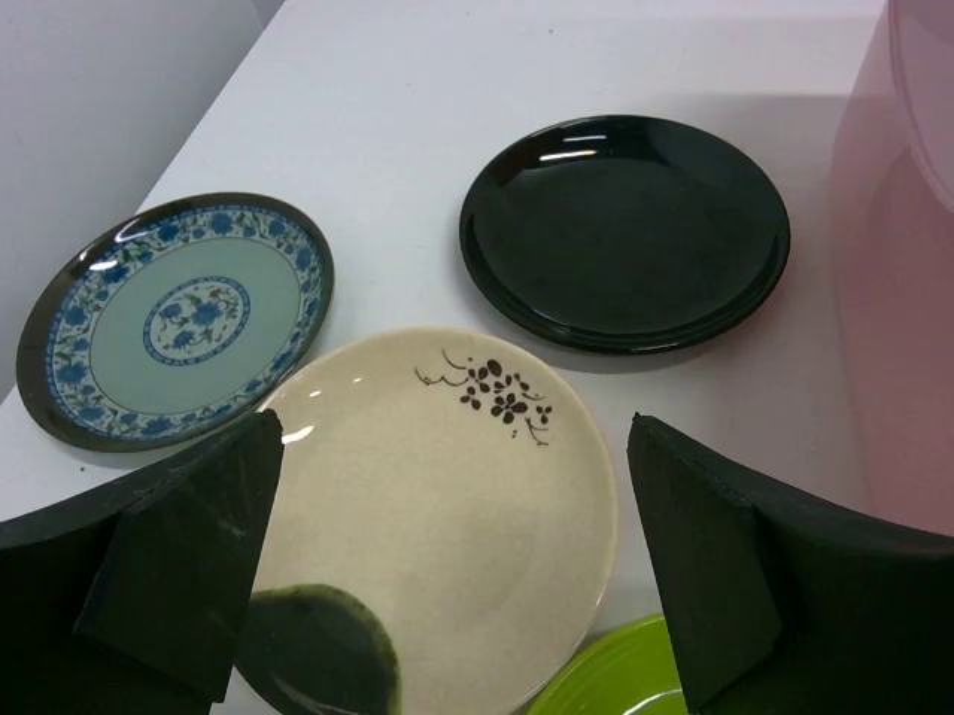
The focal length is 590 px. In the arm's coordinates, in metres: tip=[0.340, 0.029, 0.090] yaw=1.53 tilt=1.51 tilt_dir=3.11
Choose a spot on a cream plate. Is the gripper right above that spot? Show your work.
Cream plate: at (438, 554)
Spot straight below the gripper: (483, 538)
Gap right in the image ~ -0.016 m
Gap up in the image ~ -0.005 m
Image right, in the arm's axes = (cos(yaw), sin(yaw)) = (cos(1.53), sin(1.53)) = (0.041, 0.999)
Image up, in the arm's axes = (-sin(yaw), cos(yaw)) = (-0.999, 0.041)
Move = gap right * image right + gap up * image up = -0.016 * (0.041, 0.999) + (-0.005) * (-0.999, 0.041) = (0.004, -0.016) m
Goal = tip + move = (0.340, 0.029) + (0.004, -0.016) = (0.344, 0.013) m
Distance to move = sqrt(0.004**2 + (-0.016)**2) = 0.016 m
Lined up (within 0.02 m)? 0.016 < 0.02, so yes
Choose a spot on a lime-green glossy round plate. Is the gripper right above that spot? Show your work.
Lime-green glossy round plate: at (623, 677)
Spot straight below the gripper: (483, 538)
Gap right in the image ~ 0.043 m
Gap up in the image ~ -0.047 m
Image right, in the arm's axes = (cos(yaw), sin(yaw)) = (cos(1.53), sin(1.53)) = (0.041, 0.999)
Image up, in the arm's axes = (-sin(yaw), cos(yaw)) = (-0.999, 0.041)
Move = gap right * image right + gap up * image up = 0.043 * (0.041, 0.999) + (-0.047) * (-0.999, 0.041) = (0.049, 0.041) m
Goal = tip + move = (0.340, 0.029) + (0.049, 0.041) = (0.389, 0.070) m
Distance to move = sqrt(0.049**2 + 0.041**2) = 0.064 m
Lined up (within 0.02 m)? 0.064 >= 0.02, so no
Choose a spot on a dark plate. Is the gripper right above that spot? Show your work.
Dark plate: at (620, 234)
Spot straight below the gripper: (483, 538)
Gap right in the image ~ 0.069 m
Gap up in the image ~ 0.142 m
Image right, in the arm's axes = (cos(yaw), sin(yaw)) = (cos(1.53), sin(1.53)) = (0.041, 0.999)
Image up, in the arm's axes = (-sin(yaw), cos(yaw)) = (-0.999, 0.041)
Move = gap right * image right + gap up * image up = 0.069 * (0.041, 0.999) + 0.142 * (-0.999, 0.041) = (-0.139, 0.075) m
Goal = tip + move = (0.340, 0.029) + (-0.139, 0.075) = (0.201, 0.104) m
Distance to move = sqrt((-0.139)**2 + 0.075**2) = 0.158 m
Lined up (within 0.02 m)? 0.158 >= 0.02, so no
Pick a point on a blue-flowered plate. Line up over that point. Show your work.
Blue-flowered plate: at (181, 316)
Spot straight below the gripper: (483, 538)
Gap right in the image ~ -0.149 m
Gap up in the image ~ 0.115 m
Image right, in the arm's axes = (cos(yaw), sin(yaw)) = (cos(1.53), sin(1.53)) = (0.041, 0.999)
Image up, in the arm's axes = (-sin(yaw), cos(yaw)) = (-0.999, 0.041)
Move = gap right * image right + gap up * image up = -0.149 * (0.041, 0.999) + 0.115 * (-0.999, 0.041) = (-0.121, -0.144) m
Goal = tip + move = (0.340, 0.029) + (-0.121, -0.144) = (0.219, -0.115) m
Distance to move = sqrt((-0.121)**2 + (-0.144)**2) = 0.188 m
Lined up before moving (within 0.02 m)? 0.188 >= 0.02, so no
